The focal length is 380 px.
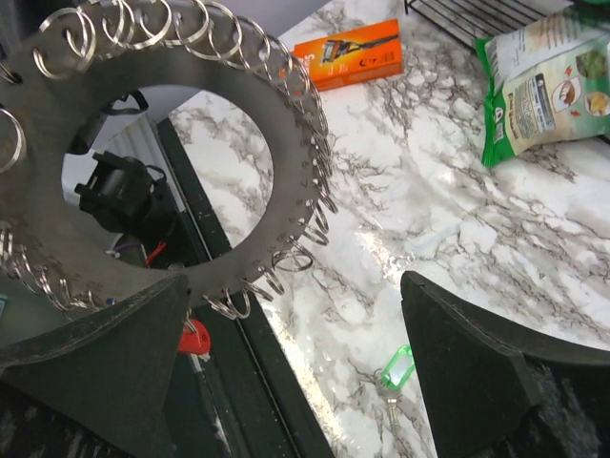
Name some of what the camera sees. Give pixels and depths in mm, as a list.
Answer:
- table (429, 191): 462 mm
- green key (396, 366): 384 mm

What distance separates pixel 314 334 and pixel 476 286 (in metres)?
0.184

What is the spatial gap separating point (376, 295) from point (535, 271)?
6.48 inches

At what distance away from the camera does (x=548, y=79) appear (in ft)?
1.245

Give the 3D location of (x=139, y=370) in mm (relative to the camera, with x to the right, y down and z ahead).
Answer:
(-48, 40, 105)

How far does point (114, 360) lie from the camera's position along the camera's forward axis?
0.092m

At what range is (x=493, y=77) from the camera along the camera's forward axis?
0.450 meters

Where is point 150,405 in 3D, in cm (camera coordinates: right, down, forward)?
(-4.8, 5.3, 11.2)

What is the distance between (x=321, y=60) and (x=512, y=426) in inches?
24.41

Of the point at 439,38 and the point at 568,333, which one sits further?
the point at 439,38

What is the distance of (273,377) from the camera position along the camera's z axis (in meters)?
0.425

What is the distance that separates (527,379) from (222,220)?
1.694 feet

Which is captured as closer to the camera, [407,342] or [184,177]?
[407,342]

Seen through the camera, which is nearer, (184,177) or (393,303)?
(393,303)

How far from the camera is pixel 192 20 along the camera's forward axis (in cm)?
11.6

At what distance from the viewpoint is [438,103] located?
1.700 feet

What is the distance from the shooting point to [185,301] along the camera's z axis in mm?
144

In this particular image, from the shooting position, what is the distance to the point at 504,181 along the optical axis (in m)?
0.436
